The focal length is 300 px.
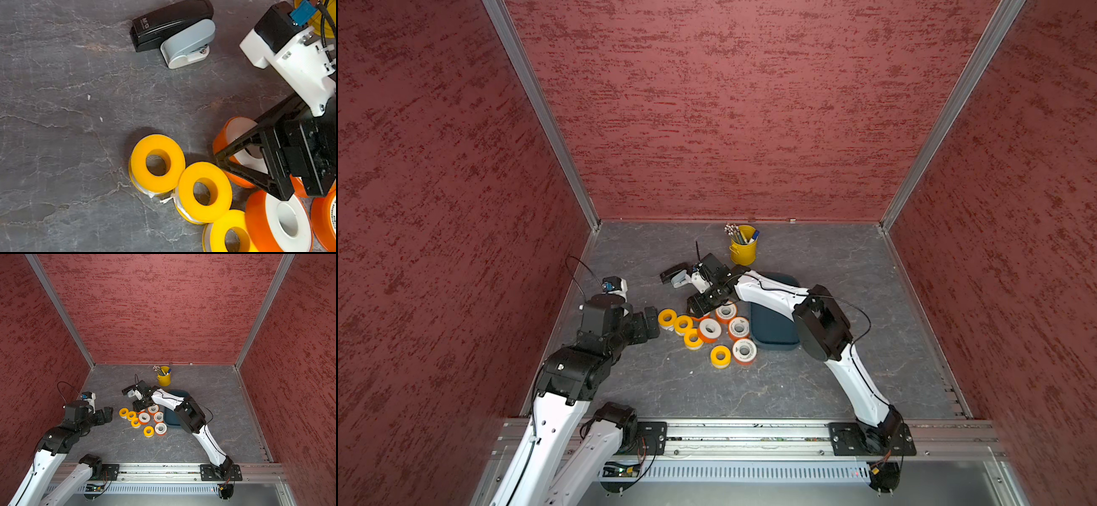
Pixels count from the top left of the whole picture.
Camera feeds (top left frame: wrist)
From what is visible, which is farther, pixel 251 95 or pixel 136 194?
pixel 251 95

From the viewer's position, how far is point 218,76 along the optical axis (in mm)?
393

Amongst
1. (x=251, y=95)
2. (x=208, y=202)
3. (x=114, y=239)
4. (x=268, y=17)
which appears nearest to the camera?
(x=268, y=17)

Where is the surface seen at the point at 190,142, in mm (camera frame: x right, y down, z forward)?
(25, 18, 353)

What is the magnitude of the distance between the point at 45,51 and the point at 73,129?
0.098 meters

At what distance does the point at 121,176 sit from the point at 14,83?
0.513ft

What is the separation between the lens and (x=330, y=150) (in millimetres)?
252

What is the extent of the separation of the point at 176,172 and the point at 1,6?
0.283 meters

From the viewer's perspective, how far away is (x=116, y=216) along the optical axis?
307mm

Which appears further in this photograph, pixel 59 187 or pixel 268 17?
pixel 59 187

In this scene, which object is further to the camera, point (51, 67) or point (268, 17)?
point (51, 67)

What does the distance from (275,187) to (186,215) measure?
0.089 meters

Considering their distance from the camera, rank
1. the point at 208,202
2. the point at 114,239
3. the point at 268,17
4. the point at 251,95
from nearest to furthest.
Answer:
the point at 268,17
the point at 114,239
the point at 208,202
the point at 251,95

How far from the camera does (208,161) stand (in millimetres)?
350

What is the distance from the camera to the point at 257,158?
1.046ft

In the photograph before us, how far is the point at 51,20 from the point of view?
36.4cm

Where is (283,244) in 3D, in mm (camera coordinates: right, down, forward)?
(108, 104, 292)

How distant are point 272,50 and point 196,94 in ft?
0.439

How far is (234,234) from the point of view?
0.330 m

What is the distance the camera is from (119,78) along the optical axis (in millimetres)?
359

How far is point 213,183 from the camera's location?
32.0 cm

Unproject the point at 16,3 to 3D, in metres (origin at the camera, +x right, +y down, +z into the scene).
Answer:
(-0.189, -0.142, 0.360)

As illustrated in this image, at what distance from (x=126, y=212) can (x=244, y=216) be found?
121mm
